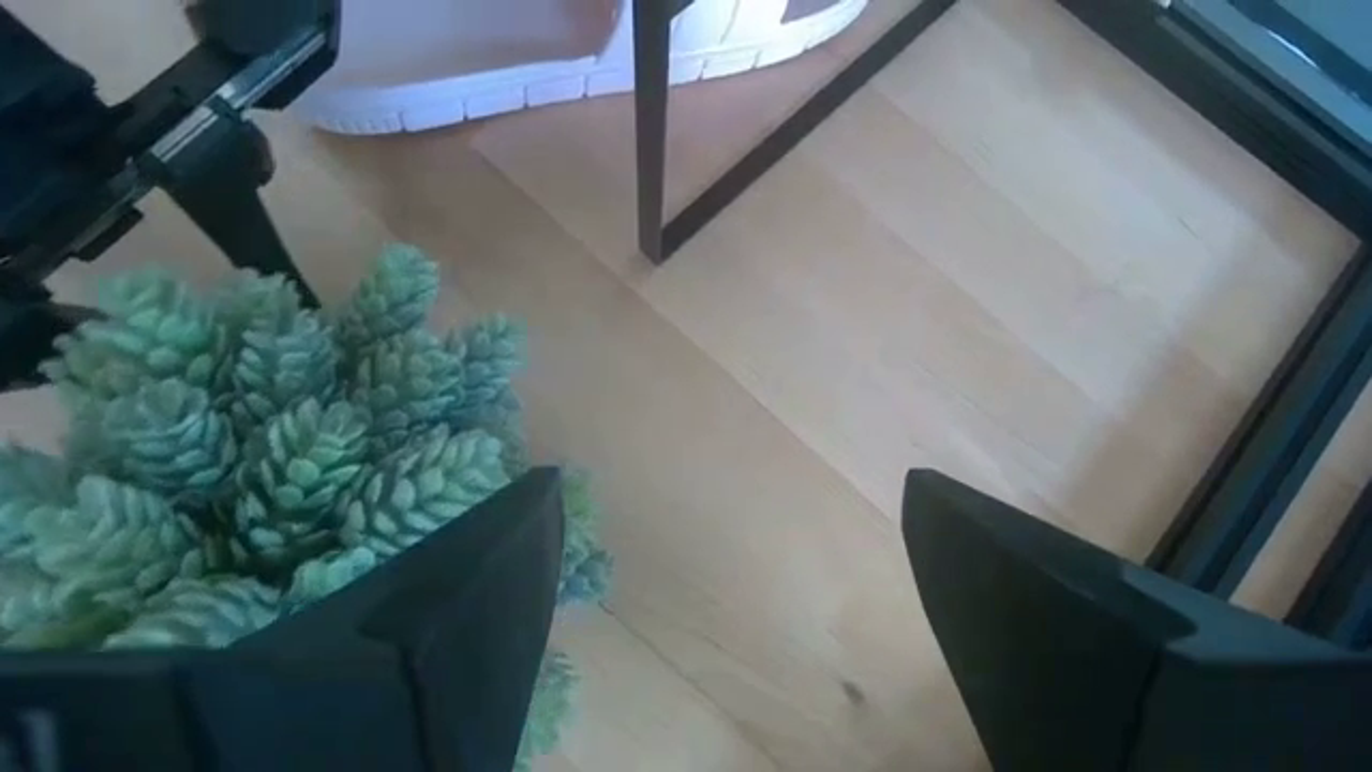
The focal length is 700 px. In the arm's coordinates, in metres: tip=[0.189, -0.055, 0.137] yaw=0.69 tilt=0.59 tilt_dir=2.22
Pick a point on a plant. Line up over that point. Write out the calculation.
Plant: pixel (292, 432)
Going straight down, the gripper lands at: (696, 531)
Error right in the image: about -0.093 m
Error up in the image: about 0.017 m
Image right, in the arm's axes = (cos(yaw), sin(yaw)) = (cos(0.69), sin(0.69)) = (0.771, 0.637)
Image up, in the arm's axes = (-sin(yaw), cos(yaw)) = (-0.637, 0.771)
Move = error right * image right + error up * image up = -0.093 * (0.771, 0.637) + 0.017 * (-0.637, 0.771) = (-0.083, -0.046) m
Target = tip + move = (0.189, -0.055) + (-0.083, -0.046) = (0.106, -0.101) m
Distance to move = sqrt((-0.083)^2 + (-0.046)^2) = 0.095 m
Lined up before the move (within 0.02 m)? 0.095 >= 0.02, so no
